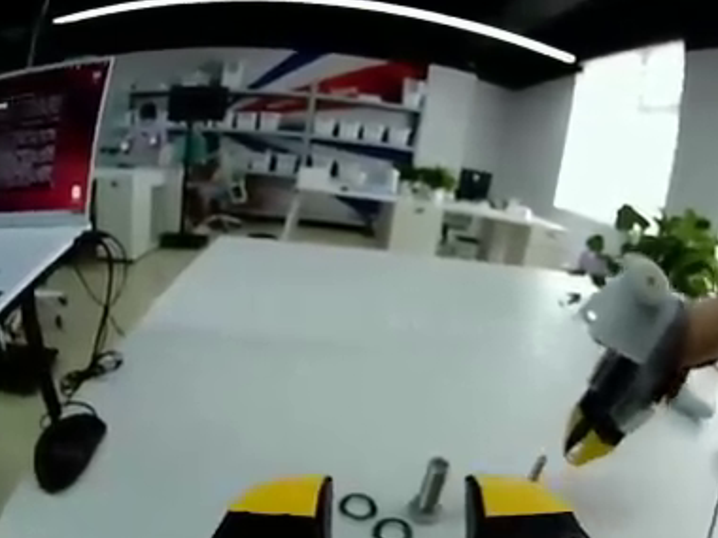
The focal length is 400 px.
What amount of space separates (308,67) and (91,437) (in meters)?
5.92

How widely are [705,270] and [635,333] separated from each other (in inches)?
32.93

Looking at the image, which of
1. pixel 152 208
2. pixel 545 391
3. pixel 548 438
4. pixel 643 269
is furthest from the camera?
pixel 152 208

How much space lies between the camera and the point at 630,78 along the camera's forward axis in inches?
116.94

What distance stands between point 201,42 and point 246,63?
84.6cm

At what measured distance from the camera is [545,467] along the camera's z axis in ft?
1.24

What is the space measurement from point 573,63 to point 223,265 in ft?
16.06

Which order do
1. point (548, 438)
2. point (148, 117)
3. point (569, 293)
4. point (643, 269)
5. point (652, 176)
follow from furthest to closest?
1. point (148, 117)
2. point (652, 176)
3. point (569, 293)
4. point (548, 438)
5. point (643, 269)

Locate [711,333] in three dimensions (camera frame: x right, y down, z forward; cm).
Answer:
(28.2, 4.6, 22.6)

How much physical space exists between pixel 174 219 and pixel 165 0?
106.42 inches

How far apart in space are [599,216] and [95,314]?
14.168 feet

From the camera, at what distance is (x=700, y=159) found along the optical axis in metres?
2.05

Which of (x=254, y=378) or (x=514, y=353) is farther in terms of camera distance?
(x=514, y=353)

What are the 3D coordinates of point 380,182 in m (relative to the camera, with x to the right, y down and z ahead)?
(0.188, -0.780, 3.535)

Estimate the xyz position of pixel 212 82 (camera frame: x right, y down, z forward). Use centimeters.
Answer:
(-219.0, -277.1, 518.0)

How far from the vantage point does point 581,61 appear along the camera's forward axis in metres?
3.81

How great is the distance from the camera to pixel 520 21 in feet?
12.15

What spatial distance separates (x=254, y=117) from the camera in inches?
207.75

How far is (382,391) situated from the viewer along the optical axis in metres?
0.51

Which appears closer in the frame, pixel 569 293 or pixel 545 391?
pixel 545 391

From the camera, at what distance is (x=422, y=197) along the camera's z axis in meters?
3.63

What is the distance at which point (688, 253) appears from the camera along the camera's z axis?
0.75 meters
